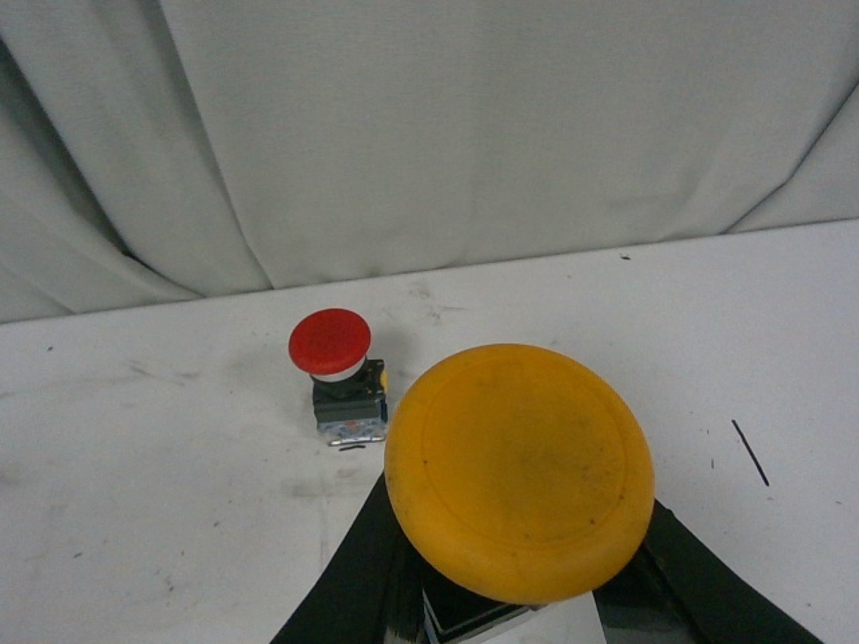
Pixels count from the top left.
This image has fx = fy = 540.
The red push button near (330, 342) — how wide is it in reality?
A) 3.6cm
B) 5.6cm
A)

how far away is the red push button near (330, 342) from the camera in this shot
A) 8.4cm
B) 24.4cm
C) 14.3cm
B)

